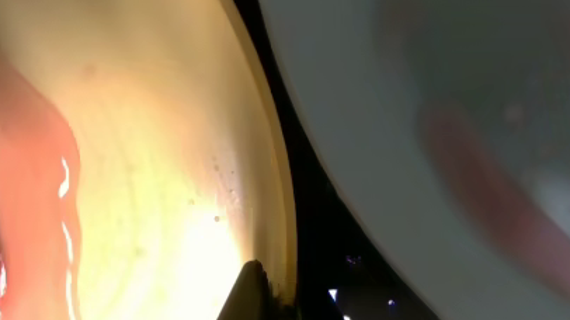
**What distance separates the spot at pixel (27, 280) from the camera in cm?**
11.6 centimeters.

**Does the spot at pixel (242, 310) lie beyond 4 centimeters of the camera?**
Yep.

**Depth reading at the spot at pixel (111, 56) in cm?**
9.2 centimeters.

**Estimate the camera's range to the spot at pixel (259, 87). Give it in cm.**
8.3 centimeters.

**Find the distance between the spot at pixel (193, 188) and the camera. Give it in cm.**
9.7 centimeters.

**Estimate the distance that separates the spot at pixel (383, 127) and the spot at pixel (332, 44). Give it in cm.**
1.6 centimeters.

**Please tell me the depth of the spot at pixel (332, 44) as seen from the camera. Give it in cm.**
7.1 centimeters.

